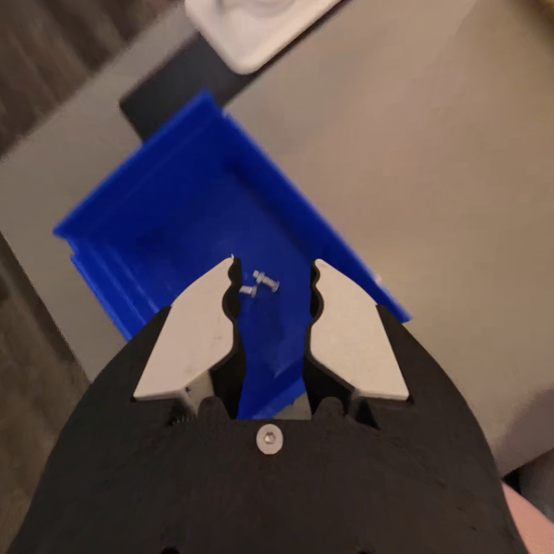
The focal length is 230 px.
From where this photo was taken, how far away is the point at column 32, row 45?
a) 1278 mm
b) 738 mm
a
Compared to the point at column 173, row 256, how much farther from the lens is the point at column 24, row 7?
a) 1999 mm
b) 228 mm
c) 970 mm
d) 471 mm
c
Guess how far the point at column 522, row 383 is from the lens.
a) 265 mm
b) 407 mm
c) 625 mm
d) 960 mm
a
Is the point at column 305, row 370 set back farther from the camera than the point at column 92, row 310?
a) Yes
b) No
b
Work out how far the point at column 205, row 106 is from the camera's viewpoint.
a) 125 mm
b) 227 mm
b
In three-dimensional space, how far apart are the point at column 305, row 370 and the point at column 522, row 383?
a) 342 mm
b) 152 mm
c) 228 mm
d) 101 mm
a
